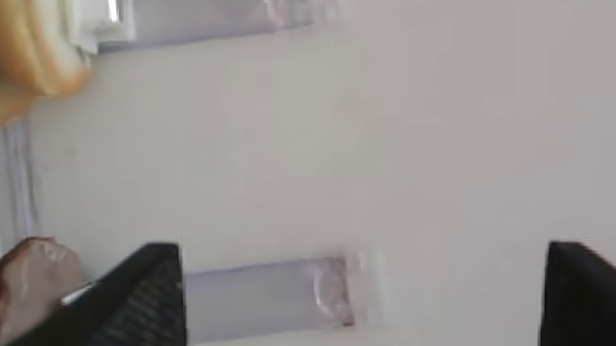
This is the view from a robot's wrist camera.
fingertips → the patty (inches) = 8.1
